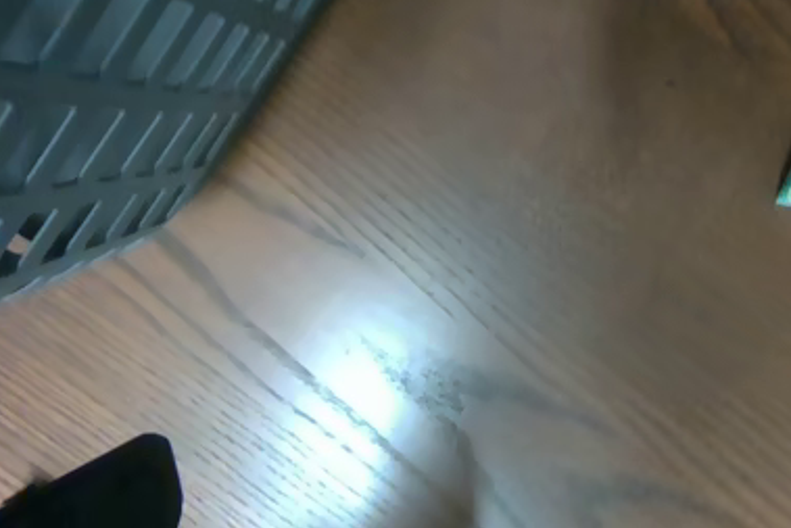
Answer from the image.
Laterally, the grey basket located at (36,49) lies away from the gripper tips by 4.1 inches left.
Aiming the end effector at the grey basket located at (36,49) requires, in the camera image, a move up.
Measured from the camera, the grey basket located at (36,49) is 6.0 inches away.
